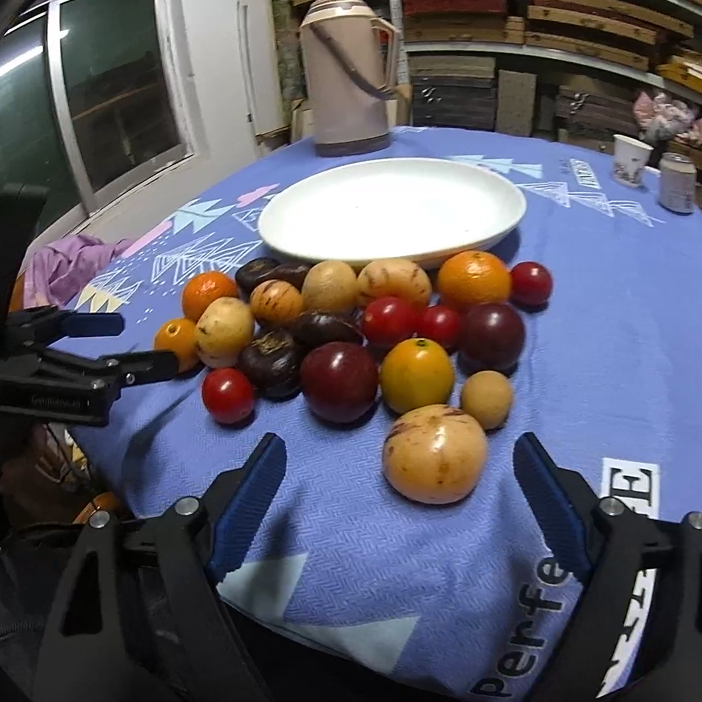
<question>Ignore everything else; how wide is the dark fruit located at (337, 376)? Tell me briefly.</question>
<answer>3.7 cm or so.</answer>
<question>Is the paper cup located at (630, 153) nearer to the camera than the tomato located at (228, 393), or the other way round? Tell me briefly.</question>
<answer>Should be the tomato.</answer>
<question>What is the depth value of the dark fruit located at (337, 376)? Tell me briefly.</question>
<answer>Estimated at 15.5 cm.</answer>
